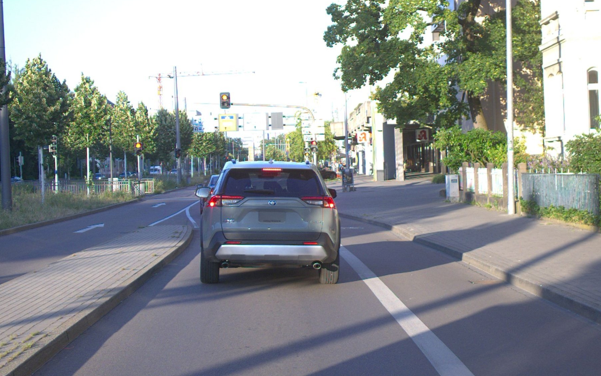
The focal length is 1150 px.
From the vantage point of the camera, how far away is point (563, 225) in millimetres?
24987

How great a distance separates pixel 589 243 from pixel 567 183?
528 centimetres

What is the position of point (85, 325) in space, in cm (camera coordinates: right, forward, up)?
(-198, 1054, -125)

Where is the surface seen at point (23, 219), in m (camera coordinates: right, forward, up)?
(-7.97, 32.93, -0.89)

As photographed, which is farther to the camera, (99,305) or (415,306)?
(415,306)

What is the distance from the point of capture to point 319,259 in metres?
14.1

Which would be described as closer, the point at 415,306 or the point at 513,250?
the point at 415,306

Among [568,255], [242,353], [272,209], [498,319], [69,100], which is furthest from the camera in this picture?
[69,100]

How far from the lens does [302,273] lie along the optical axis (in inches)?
569

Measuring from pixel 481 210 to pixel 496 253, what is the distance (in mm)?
14373

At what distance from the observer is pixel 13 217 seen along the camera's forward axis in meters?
34.9

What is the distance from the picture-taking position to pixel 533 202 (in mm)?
29029

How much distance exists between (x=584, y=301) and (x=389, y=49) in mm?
35999

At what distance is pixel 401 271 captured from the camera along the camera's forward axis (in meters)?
18.0

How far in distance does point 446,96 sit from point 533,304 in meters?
29.9

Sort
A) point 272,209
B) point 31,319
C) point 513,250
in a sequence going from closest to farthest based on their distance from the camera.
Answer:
point 31,319
point 272,209
point 513,250

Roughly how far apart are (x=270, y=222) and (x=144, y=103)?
208 feet

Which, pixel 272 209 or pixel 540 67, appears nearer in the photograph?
pixel 272 209

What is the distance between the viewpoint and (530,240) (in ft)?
72.7

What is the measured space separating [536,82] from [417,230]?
24.3 m

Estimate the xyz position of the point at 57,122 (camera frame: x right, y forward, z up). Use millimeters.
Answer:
(-9493, 44689, 2545)

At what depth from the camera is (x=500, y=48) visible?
45.0 metres

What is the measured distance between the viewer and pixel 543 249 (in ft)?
64.4
